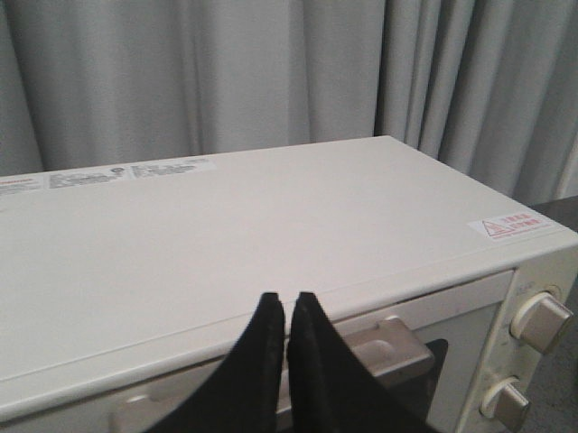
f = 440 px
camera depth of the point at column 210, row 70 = 45.9 centimetres
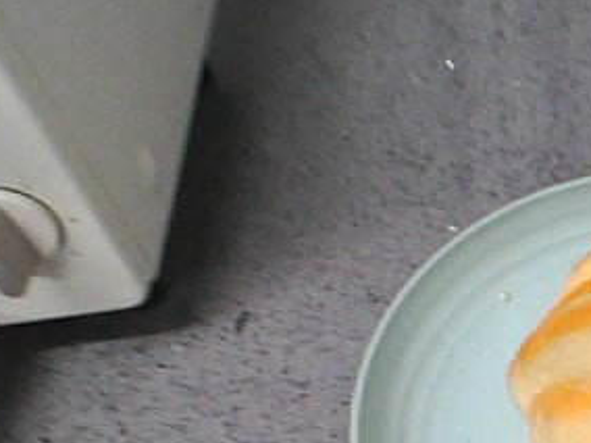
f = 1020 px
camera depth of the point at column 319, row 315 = 40.1 centimetres
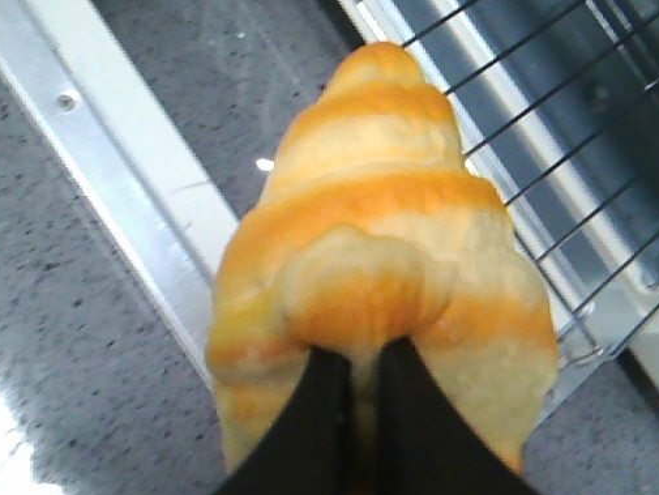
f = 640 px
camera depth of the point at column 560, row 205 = 27.7 centimetres
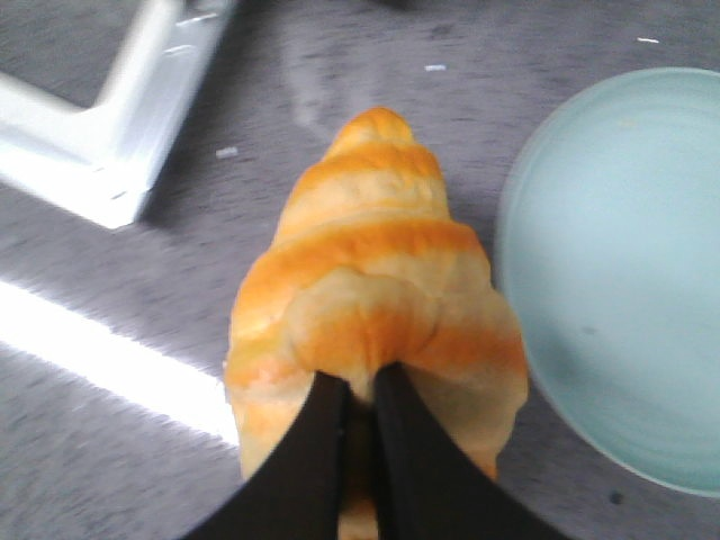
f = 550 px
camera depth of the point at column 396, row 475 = 7.6 centimetres
